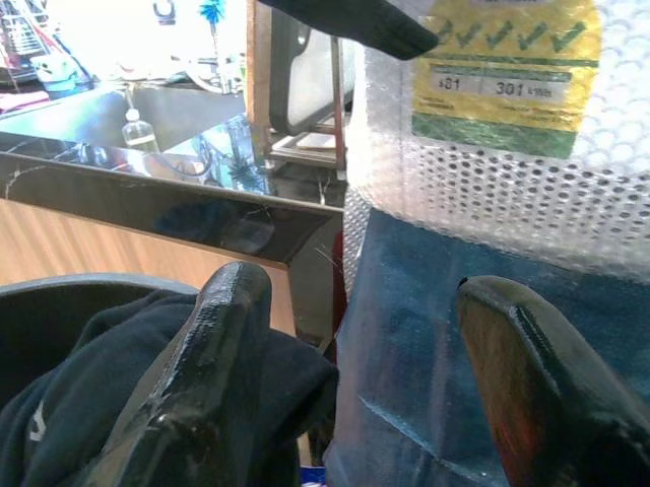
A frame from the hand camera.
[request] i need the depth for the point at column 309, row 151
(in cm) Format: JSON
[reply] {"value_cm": 54.7}
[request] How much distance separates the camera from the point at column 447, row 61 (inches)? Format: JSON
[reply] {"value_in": 8.2}
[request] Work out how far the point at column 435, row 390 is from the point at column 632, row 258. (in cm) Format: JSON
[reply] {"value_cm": 17.8}
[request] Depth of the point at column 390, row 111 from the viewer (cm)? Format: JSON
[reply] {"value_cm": 25.0}
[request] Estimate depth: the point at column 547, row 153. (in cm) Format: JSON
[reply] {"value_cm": 20.7}
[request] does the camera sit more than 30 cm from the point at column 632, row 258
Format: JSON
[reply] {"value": false}
